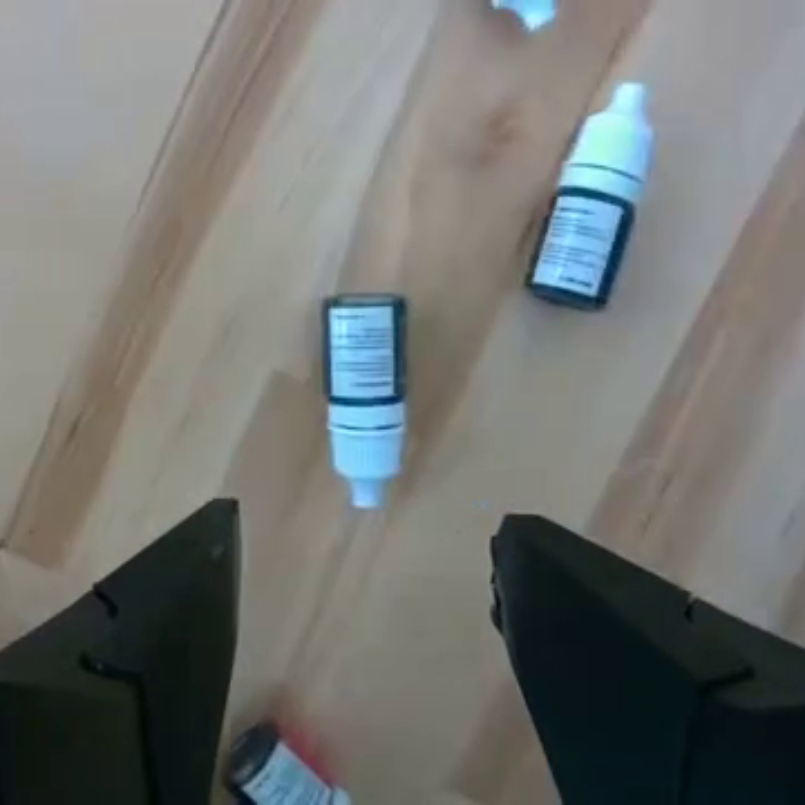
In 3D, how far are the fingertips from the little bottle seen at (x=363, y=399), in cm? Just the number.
5.6

